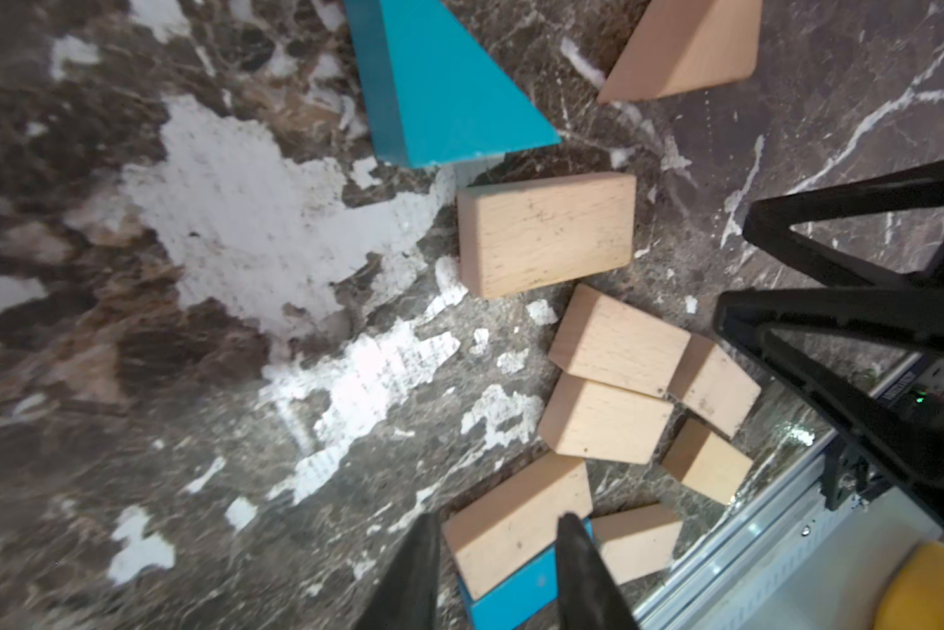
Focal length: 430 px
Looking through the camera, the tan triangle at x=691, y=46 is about 11.7 centimetres away.
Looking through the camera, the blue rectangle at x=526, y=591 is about 17.8 centimetres away.
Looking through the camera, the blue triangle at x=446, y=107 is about 9.0 centimetres away.
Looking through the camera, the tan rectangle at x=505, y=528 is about 16.1 centimetres away.
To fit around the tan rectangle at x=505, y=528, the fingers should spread 3.2 centimetres.
